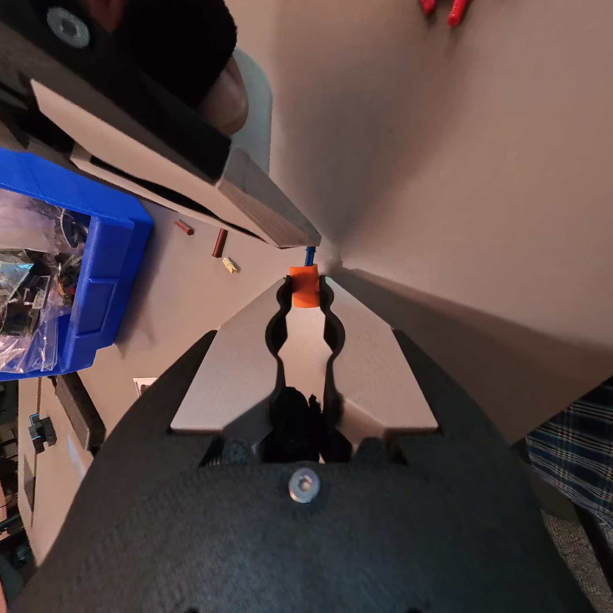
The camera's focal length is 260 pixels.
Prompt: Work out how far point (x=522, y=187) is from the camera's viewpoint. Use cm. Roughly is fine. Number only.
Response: 10

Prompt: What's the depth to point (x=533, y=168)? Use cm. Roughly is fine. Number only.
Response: 10

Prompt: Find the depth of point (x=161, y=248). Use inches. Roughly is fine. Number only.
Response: 10

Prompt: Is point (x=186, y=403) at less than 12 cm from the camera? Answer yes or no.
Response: yes

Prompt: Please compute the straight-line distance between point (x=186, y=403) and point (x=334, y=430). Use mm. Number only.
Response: 112

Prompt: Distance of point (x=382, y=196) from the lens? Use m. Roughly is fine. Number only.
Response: 0.13

